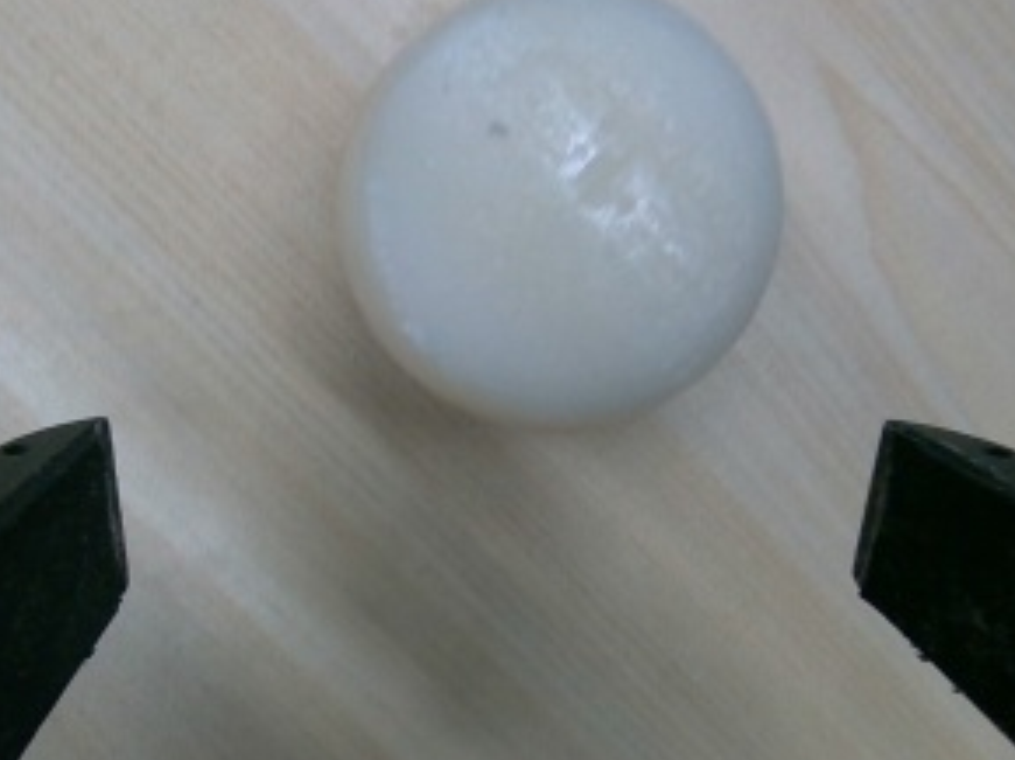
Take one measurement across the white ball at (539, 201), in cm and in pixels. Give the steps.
Actual size ≈ 6.3 cm
Opposite edges: (337, 201), (782, 201)
Apparent size = 782 − 337 = 445 px
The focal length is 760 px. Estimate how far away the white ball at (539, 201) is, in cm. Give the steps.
Distance from the camera = focal length × actual size / apparent size = 760 × 6.3 / 445 = 10.8 cm
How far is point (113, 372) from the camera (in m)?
0.133
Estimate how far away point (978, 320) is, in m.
0.149
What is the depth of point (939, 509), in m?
0.076
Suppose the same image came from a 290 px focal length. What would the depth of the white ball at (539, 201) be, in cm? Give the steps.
Distance from the camera = focal length × actual size / apparent size = 290 × 6.3 / 445 = 4.1 cm
